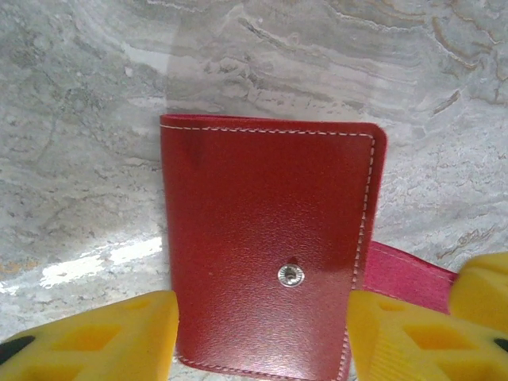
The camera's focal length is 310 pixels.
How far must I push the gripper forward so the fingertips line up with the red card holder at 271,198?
Close to 23 millimeters.

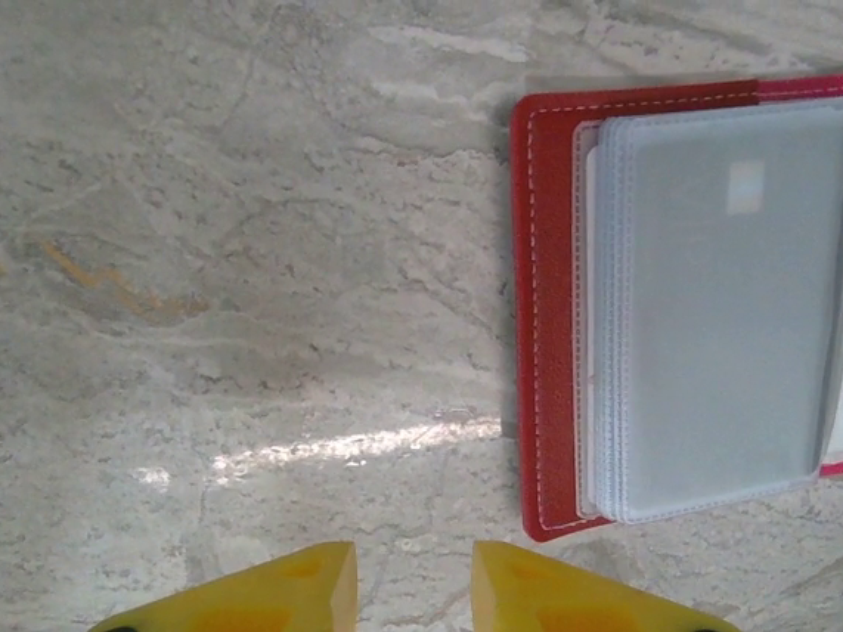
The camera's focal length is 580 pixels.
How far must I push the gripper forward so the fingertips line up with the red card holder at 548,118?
Close to 58 millimeters.

